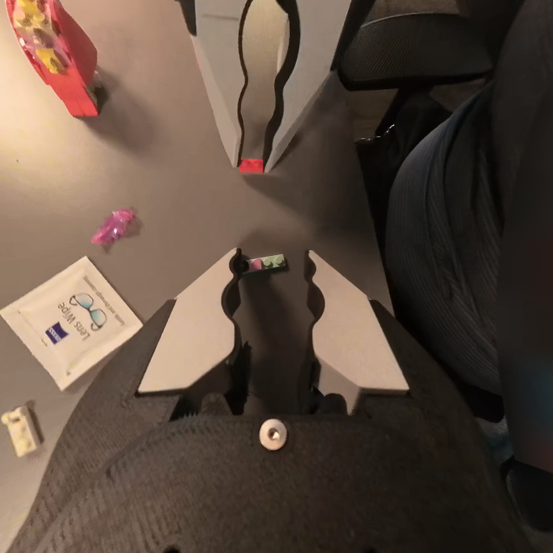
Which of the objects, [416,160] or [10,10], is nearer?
[10,10]

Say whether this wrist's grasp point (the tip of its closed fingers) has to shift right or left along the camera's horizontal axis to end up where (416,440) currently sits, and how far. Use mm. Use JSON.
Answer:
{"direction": "right", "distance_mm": 32}

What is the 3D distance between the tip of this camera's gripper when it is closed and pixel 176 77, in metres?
0.146

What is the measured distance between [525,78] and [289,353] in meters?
0.220

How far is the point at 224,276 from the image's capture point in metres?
0.107

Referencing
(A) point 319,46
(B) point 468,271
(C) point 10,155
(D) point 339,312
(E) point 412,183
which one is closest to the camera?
(D) point 339,312

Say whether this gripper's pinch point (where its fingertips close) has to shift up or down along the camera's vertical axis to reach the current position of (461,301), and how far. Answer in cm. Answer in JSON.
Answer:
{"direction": "down", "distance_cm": 3.7}

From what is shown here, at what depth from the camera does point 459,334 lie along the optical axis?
21.7 cm

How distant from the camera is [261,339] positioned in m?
0.149

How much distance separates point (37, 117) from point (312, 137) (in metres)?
0.179

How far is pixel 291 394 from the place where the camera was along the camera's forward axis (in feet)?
0.484

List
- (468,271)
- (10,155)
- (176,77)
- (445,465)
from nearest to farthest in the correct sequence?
(445,465) → (10,155) → (176,77) → (468,271)

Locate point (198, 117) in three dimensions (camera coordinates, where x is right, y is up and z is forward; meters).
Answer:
(-0.055, 0.112, 0.164)

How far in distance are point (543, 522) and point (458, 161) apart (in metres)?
0.380

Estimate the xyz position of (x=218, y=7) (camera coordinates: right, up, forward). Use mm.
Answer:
(-23, 109, 94)

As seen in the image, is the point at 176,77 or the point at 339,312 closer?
the point at 339,312

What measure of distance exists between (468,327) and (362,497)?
0.743ft

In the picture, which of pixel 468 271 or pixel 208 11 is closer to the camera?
pixel 208 11

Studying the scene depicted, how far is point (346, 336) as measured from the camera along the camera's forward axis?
79mm

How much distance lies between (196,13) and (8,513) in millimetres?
247

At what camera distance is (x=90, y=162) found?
0.146m

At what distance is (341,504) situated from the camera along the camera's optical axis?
4.1cm

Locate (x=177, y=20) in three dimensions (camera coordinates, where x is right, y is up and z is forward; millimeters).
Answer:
(-73, 189, 172)

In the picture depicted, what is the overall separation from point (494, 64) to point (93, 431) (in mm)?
563

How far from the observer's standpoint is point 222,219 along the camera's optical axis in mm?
156

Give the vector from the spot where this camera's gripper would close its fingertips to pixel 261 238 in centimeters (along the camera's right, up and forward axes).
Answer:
(-1.0, 1.1, 0.7)

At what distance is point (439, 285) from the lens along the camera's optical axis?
21.9cm
